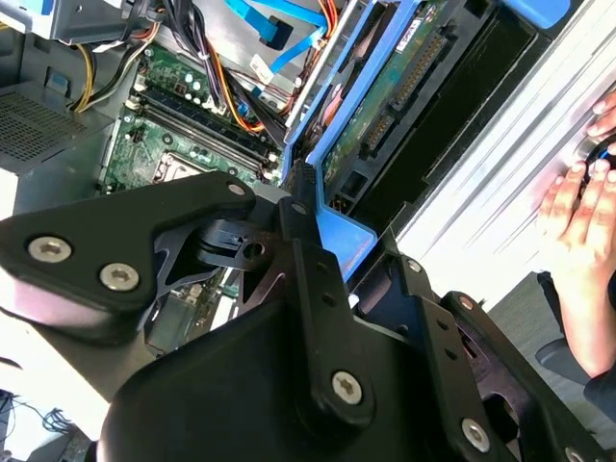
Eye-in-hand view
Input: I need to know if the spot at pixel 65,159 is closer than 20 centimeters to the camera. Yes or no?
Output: No.
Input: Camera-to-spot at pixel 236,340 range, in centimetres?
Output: 7.2
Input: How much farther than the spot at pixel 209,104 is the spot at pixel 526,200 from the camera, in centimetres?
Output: 8.4
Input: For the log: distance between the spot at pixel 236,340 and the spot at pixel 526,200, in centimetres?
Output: 46.2
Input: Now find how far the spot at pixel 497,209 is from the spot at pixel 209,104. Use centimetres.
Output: 34.4
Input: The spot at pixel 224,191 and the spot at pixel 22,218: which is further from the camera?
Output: spot at pixel 224,191
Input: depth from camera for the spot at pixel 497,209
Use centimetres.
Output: 45.0
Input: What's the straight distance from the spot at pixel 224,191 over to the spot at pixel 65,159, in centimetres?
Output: 30.3
